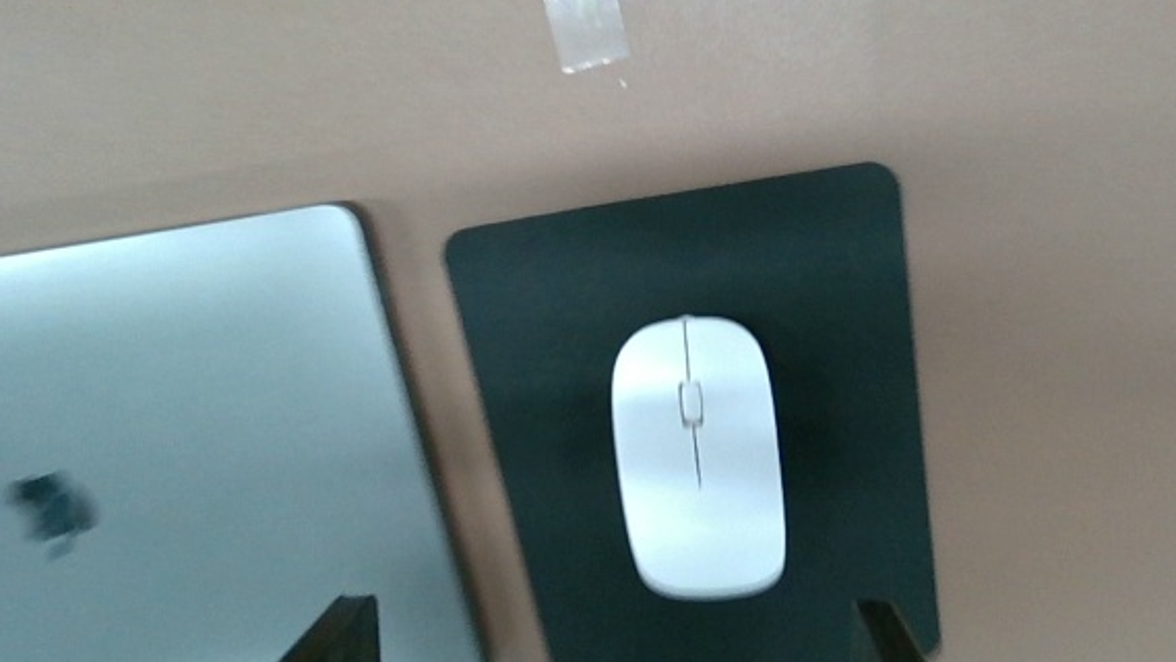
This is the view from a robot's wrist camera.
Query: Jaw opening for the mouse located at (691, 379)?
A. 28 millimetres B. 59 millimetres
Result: B. 59 millimetres
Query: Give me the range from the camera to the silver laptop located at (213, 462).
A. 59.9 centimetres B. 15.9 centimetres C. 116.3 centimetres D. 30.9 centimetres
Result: D. 30.9 centimetres
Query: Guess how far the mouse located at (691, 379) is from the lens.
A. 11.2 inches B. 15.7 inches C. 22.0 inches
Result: A. 11.2 inches
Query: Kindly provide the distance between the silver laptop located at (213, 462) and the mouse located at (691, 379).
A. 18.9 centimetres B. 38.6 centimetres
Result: A. 18.9 centimetres
